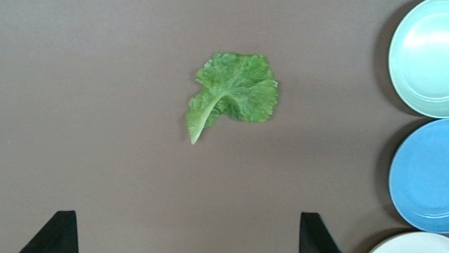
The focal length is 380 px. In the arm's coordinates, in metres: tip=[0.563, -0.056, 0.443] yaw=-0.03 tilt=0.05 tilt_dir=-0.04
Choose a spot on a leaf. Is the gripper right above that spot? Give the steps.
Leaf: at (240, 86)
Going straight down, the gripper lands at: (193, 105)
Gap right in the picture ≈ 0.075 m
Gap up in the picture ≈ 0.030 m
Picture right, in the arm's axes = (cos(yaw), sin(yaw)) = (cos(-0.03), sin(-0.03)) = (1.000, -0.030)
Picture up, in the arm's axes = (-sin(yaw), cos(yaw)) = (0.030, 1.000)
Move = gap right * picture right + gap up * picture up = 0.075 * (1.000, -0.030) + 0.030 * (0.030, 1.000) = (0.076, 0.028) m
New position = tip + move = (0.563, -0.056) + (0.076, 0.028) = (0.639, -0.028) m
Length of the move = sqrt(0.076^2 + 0.028^2) = 0.081 m
Lined up (within 0.02 m)? 0.081 >= 0.02, so no
